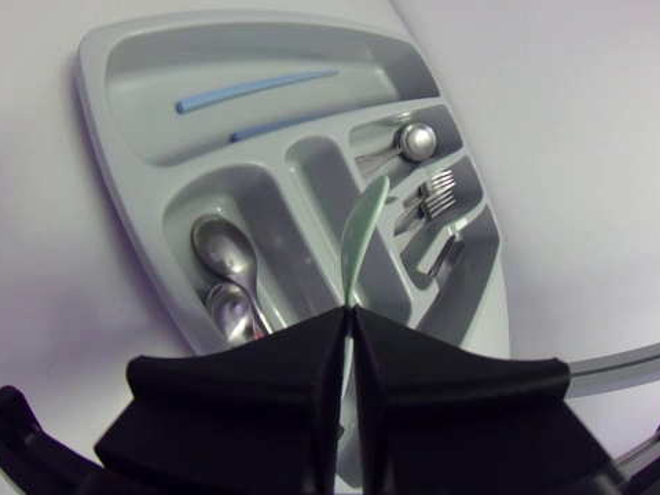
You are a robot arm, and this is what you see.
Determine whether point <164, 211> is positioned farther from the camera than point <473, 164>. -> no
Determine whether point <143, 107> is positioned farther from the camera than point <575, 228>. -> no
Determine whether point <462, 125> is positioned farther from the camera than point <120, 334>. -> yes
